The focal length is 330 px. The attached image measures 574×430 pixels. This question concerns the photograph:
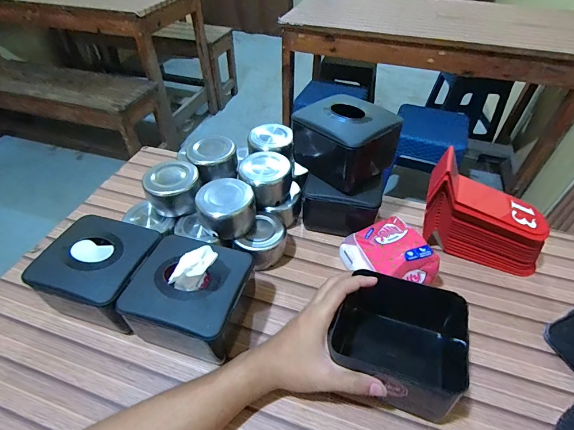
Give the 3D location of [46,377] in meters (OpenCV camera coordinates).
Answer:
(-0.284, 0.192, 0.388)

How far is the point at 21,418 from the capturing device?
35.5 centimetres

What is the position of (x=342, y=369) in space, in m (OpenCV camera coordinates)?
(0.056, 0.157, 0.332)

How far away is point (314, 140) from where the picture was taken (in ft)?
1.803

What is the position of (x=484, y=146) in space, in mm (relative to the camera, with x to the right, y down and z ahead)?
(1043, -363, 1730)

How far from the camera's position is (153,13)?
1.468 meters

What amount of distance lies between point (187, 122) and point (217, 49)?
504mm

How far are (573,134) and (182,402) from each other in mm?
1545

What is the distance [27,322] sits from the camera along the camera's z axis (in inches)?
16.97

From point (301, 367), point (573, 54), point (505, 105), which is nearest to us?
point (301, 367)

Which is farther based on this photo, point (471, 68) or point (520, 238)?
point (471, 68)

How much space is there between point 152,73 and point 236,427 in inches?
63.57

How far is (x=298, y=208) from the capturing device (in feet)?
1.809

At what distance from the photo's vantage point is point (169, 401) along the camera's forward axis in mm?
320

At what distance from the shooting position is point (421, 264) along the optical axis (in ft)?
1.403

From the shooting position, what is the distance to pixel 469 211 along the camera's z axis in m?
0.448

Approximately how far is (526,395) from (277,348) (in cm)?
29.3

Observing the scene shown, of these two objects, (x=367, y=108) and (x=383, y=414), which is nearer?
(x=383, y=414)

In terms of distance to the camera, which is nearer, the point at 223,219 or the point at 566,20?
the point at 223,219

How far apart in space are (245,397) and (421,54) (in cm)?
133.0

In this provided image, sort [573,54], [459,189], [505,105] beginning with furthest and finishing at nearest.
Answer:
[505,105] → [573,54] → [459,189]

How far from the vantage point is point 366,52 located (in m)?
1.308

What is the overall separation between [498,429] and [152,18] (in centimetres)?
177.7
